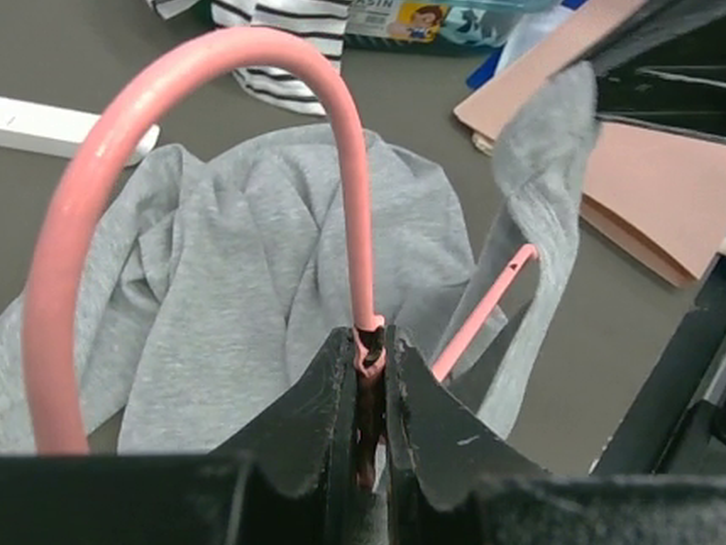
Camera-to-point (104, 247) range in mm? -> 393 mm
what's the real distance point (144, 390) to point (104, 247)
In mm, please. -> 88 mm
dist point (484, 126) to point (149, 231) in mm? -> 297 mm
How far is point (699, 361) located from point (689, 185) in mm? -> 149 mm
Which is further off, point (144, 390) or point (689, 185)? -> Point (689, 185)
Which one is less deep in the scene, point (268, 449) or point (149, 231)? -> Point (268, 449)
Can you tell how far point (484, 126) is from the camera in mm? -> 559 mm
How far does the camera sit from point (699, 361) in mm? -> 504 mm
